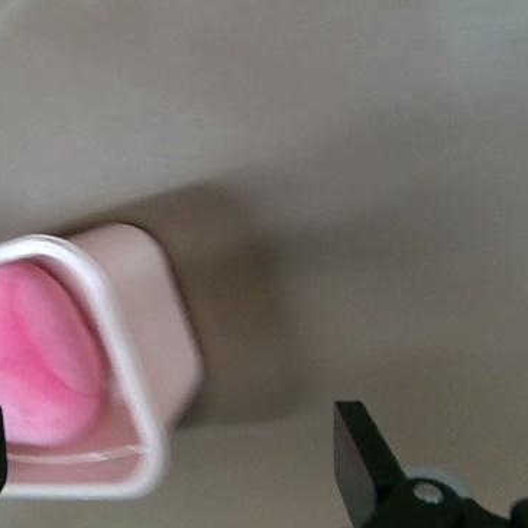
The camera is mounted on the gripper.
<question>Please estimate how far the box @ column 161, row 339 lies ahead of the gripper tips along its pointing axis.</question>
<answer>Approximately 32.1 cm.</answer>
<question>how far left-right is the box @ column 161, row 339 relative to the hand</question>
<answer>2.7 cm to the left, more or less.</answer>
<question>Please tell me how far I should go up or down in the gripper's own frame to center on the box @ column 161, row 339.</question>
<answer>It's 9.2 cm down in the gripper's frame.</answer>
